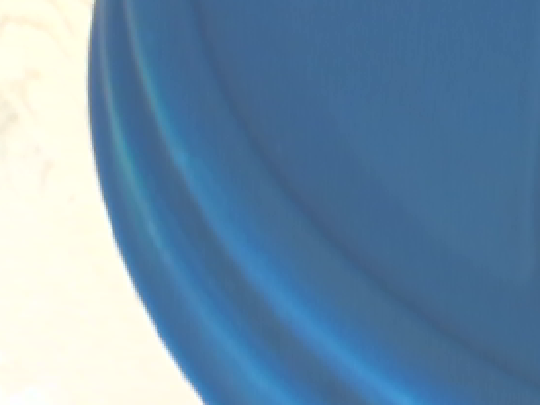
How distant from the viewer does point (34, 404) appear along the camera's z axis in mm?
407

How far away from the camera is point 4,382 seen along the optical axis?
39.9 cm

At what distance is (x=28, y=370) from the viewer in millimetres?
398

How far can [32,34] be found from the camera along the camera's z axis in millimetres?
323

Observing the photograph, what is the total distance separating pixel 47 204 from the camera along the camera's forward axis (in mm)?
358
